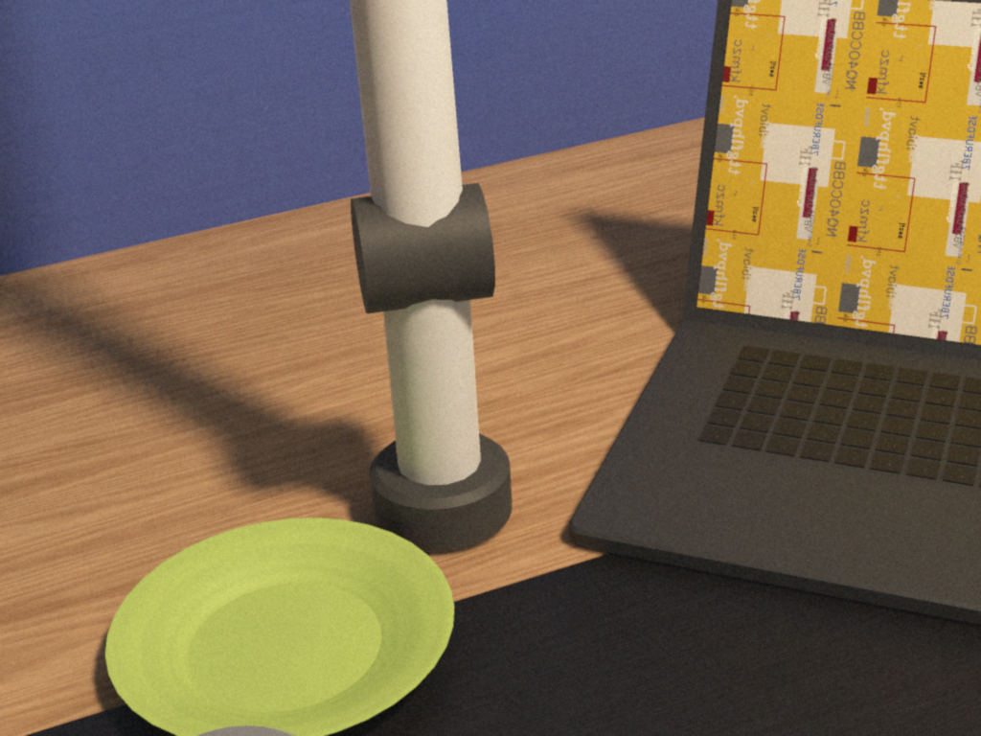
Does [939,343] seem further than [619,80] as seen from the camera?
No

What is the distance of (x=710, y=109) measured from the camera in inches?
37.08

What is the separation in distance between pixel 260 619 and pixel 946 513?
0.355 metres

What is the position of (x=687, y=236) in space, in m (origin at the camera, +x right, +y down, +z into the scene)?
(0.144, -0.097, 1.100)

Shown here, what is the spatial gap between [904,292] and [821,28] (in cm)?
16.9

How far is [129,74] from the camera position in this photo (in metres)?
1.074

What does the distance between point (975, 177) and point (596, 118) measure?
42.7 cm

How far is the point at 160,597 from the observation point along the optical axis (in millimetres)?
744

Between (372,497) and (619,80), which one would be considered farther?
(619,80)

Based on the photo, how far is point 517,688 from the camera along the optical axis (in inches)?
27.36

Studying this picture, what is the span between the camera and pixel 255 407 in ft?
3.028

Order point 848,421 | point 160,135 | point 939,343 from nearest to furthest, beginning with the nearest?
1. point 848,421
2. point 939,343
3. point 160,135

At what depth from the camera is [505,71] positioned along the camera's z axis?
47.22 inches

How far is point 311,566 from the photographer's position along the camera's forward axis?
0.769 meters

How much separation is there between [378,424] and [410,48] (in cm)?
28.8

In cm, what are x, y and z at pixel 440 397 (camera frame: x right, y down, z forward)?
(-2.5, 1.5, 75.3)

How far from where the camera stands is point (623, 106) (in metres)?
1.261
